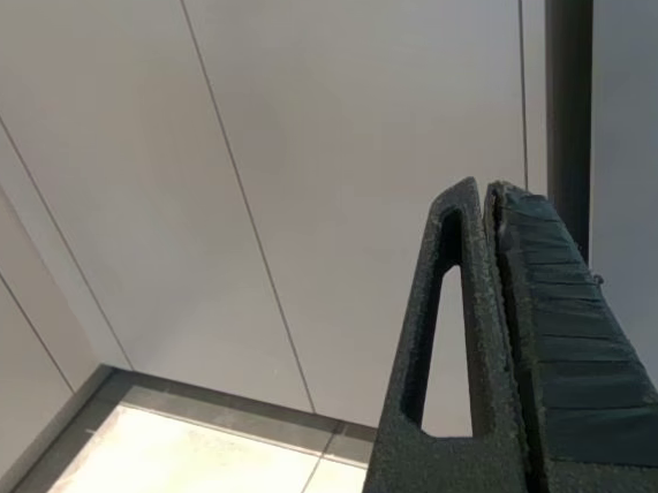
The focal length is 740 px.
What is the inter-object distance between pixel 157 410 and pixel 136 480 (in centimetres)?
12.0

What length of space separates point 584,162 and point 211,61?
34.9cm

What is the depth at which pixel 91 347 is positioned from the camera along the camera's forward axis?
3.807 ft

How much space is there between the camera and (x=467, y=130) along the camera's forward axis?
0.63 meters

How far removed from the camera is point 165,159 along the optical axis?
2.707 feet

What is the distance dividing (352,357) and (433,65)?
1.355ft

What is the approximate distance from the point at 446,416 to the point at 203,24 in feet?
1.70

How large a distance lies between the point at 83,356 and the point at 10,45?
1.643ft

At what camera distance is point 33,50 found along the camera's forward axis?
80.4 cm

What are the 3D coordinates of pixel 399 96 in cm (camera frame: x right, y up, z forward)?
(6.2, 12.9, 64.0)

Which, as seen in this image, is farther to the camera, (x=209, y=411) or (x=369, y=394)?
(x=209, y=411)

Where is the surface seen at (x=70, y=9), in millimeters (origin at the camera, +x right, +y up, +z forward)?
(-239, 224, 748)

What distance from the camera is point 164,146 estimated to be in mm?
811

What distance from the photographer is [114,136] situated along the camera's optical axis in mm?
836

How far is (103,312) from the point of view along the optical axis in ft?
3.55

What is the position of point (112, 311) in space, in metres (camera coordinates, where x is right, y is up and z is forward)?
(-0.286, -0.086, 1.073)

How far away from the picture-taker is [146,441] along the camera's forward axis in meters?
1.18

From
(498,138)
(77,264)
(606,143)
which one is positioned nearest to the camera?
(606,143)

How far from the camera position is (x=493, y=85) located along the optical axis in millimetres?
593

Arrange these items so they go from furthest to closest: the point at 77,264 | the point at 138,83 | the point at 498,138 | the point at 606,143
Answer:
the point at 77,264, the point at 138,83, the point at 498,138, the point at 606,143

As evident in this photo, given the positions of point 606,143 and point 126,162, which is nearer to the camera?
point 606,143

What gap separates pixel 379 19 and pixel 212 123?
9.00 inches
